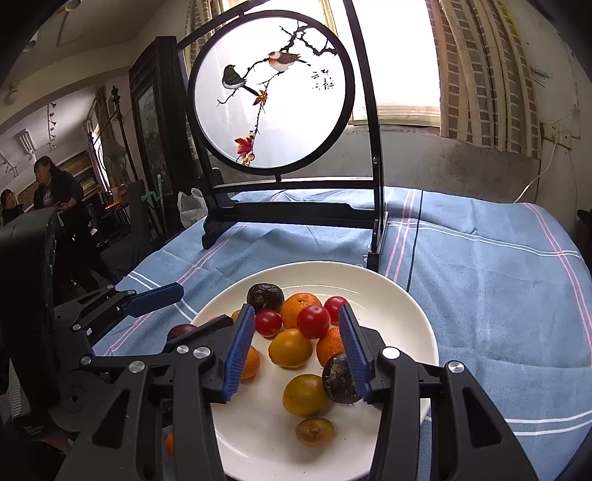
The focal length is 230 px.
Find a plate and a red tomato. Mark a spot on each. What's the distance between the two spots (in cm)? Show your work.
Plate: at (403, 315), depth: about 20.6 cm
Red tomato: at (313, 321), depth: about 18.8 cm
Difference across the image: about 9.3 cm
Depth difference = 20.6 - 18.8 = 1.8 cm
Total distance = sqrt(difference across the image^2 + depth difference^2) = sqrt(9.3^2 + 1.8^2) = 9.5 cm
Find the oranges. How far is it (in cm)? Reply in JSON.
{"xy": [291, 348], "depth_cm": 18.6}
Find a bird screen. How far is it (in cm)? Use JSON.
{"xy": [272, 93], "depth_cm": 28.8}
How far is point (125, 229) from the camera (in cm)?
269.1
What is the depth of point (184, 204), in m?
1.174
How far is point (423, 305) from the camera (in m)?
0.237
